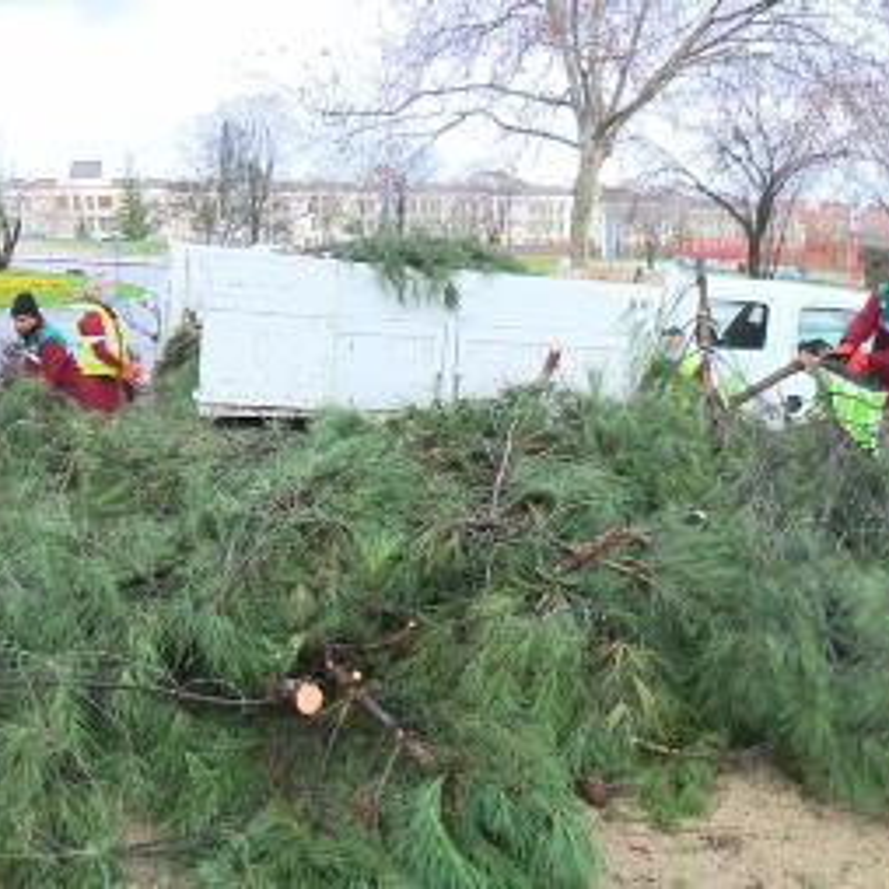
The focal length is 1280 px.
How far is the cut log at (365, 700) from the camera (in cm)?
338.0
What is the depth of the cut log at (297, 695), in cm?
332.3
